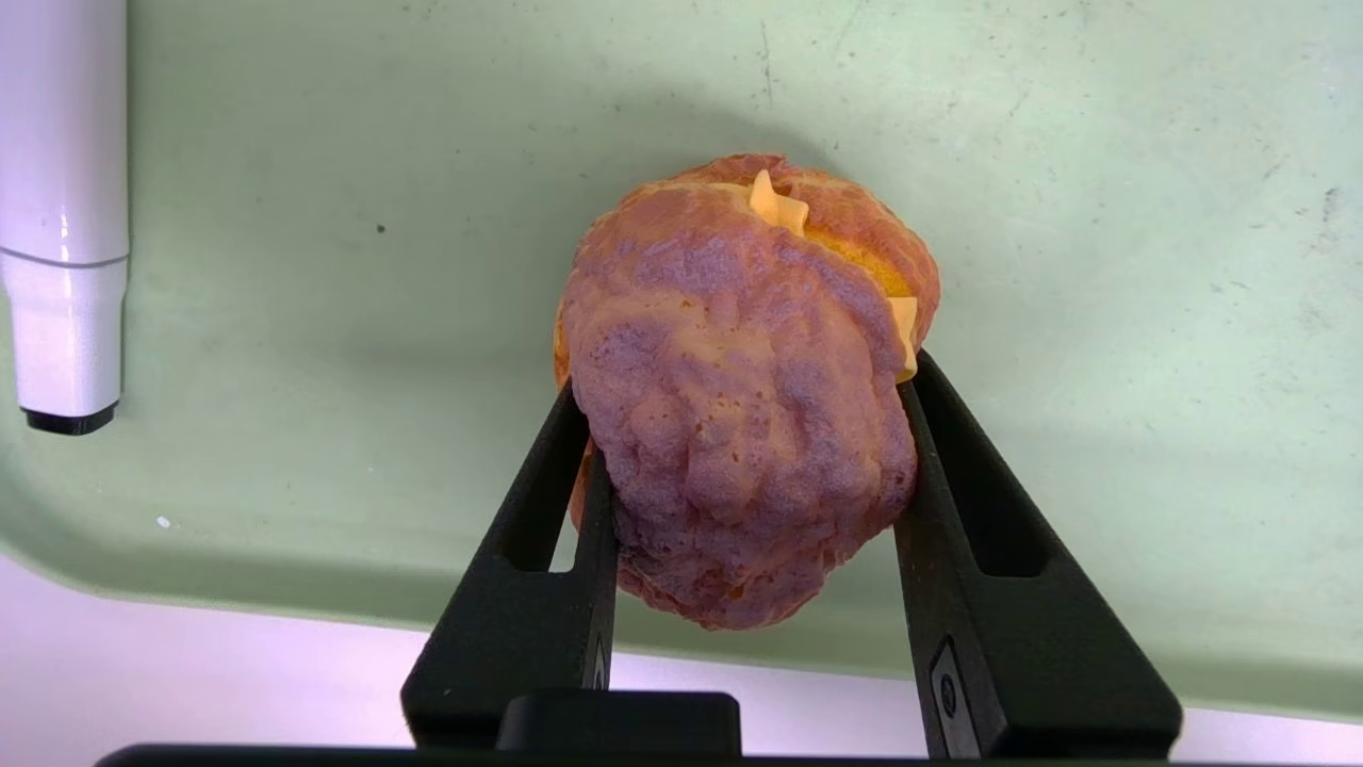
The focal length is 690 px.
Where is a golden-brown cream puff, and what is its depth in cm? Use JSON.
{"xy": [745, 426], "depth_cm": 9.4}
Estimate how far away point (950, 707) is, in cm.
8.2
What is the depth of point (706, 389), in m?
0.094
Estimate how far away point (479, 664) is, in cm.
7.6
